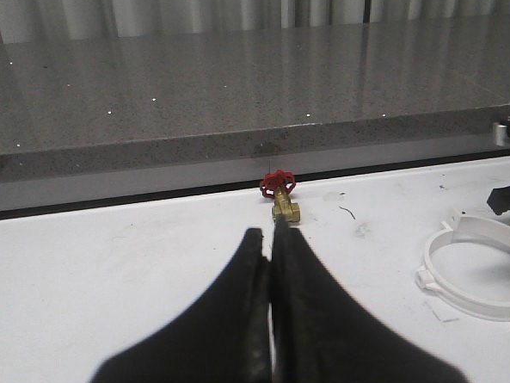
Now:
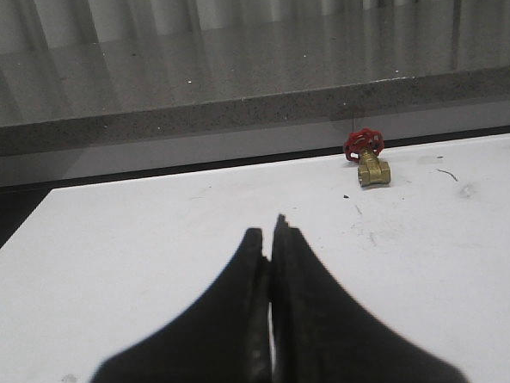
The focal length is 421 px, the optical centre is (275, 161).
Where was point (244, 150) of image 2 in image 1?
[166, 184]
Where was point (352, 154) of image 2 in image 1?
[267, 191]
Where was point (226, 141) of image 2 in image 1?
[148, 177]
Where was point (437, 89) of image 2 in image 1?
[341, 133]
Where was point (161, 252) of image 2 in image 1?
[84, 300]
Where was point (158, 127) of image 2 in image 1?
[78, 165]
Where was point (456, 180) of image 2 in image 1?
[354, 218]
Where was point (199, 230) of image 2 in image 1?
[122, 274]
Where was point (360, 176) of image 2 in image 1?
[274, 215]
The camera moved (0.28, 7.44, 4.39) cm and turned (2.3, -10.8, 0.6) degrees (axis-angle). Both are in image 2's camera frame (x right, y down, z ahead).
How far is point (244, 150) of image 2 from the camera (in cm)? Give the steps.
Match in image 1: (166, 184)
Lens distortion: small
With the camera's turn undone = (166, 184) rotated by (-2.3, 10.8, -0.6) degrees = (248, 201)
Shift in y = 201 - 150 = 51 px
Pixels from centre = 201 - 161 = 40 px
Depth = (focal length × move down - pixels from centre × move ahead) / shift = (421 × 7.44 - 40 × 4.39) / 51 = (3132.24 - 175.6) / 51 = 2956.64 / 51 = 58.0 cm
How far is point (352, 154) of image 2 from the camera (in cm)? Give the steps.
Match in image 1: (267, 191)
Lens distortion: small
With the camera's turn undone = (267, 191) rotated by (-2.3, 10.8, -0.6) degrees = (348, 208)
Shift in y = 208 - 154 = 54 px
Pixels from centre = 208 - 161 = 47 px
Depth = (focal length × move down - pixels from centre × move ahead) / shift = (421 × 7.44 - 47 × 4.39) / 54 = (3132.24 - 206.33) / 54 = 2925.91 / 54 = 54.2 cm
